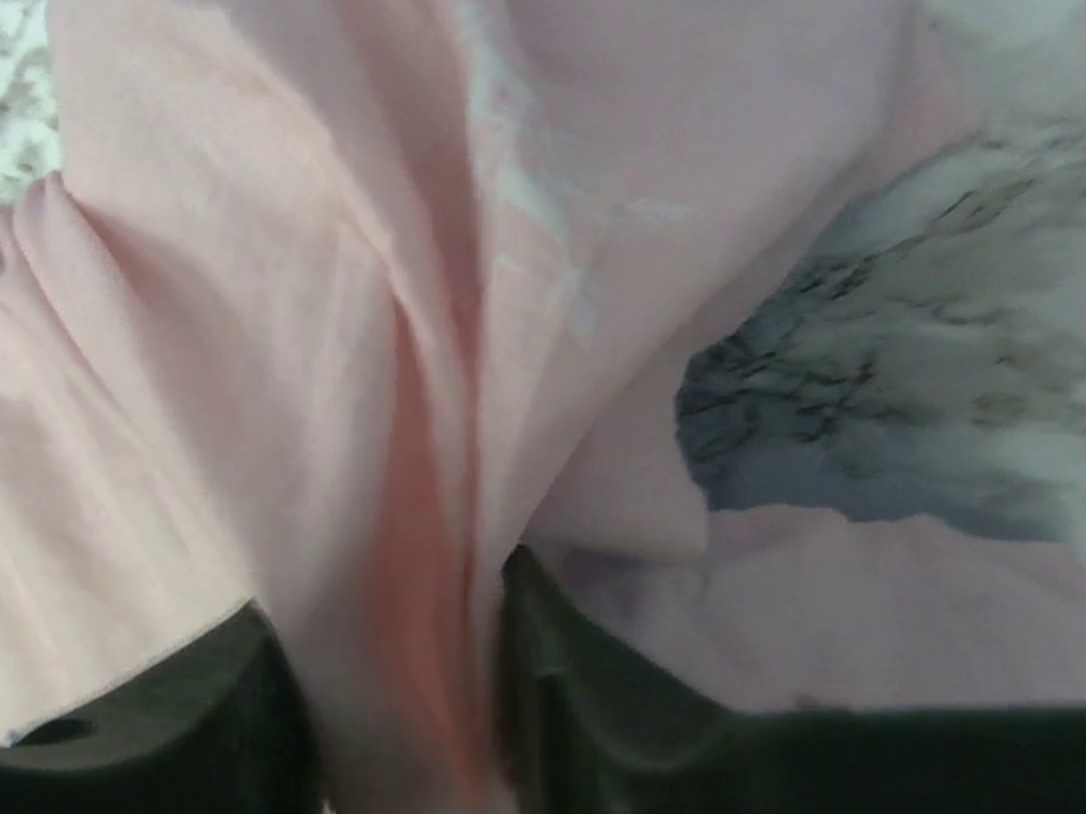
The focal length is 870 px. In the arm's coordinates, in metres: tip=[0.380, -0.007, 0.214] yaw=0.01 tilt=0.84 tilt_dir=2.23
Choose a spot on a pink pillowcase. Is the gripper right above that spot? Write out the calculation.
Pink pillowcase: pixel (403, 465)
Spot straight below the gripper: (750, 392)
Gap right in the image: about 0.003 m
Gap up in the image: about 0.019 m, after correcting for the viewing angle (in raw pixels, the point is below the landing spot)
Image right, in the arm's axes = (cos(yaw), sin(yaw)) = (cos(0.01), sin(0.01)) = (1.000, 0.010)
Image up, in the arm's axes = (-sin(yaw), cos(yaw)) = (-0.010, 1.000)
Move = gap right * image right + gap up * image up = 0.003 * (1.000, 0.010) + 0.019 * (-0.010, 1.000) = (0.003, 0.019) m
New position = tip + move = (0.380, -0.007) + (0.003, 0.019) = (0.383, 0.012) m
Distance to move = sqrt(0.003^2 + 0.019^2) = 0.019 m
Lined up (within 0.02 m)? 0.019 < 0.02, so yes
